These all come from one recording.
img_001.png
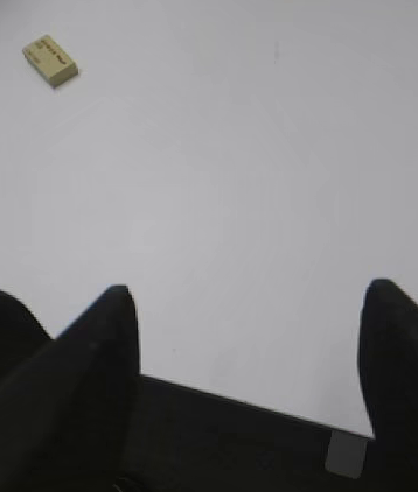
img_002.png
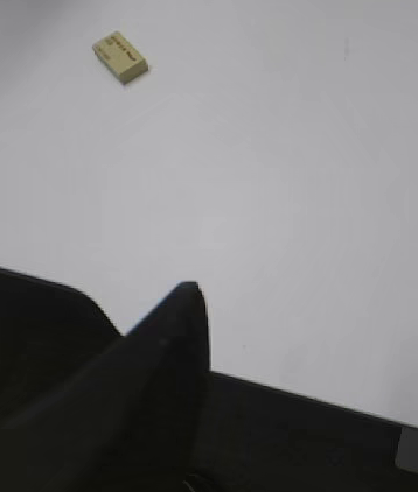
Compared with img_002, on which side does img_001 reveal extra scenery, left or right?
right
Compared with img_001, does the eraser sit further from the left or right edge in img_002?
left
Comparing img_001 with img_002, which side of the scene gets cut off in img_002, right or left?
right
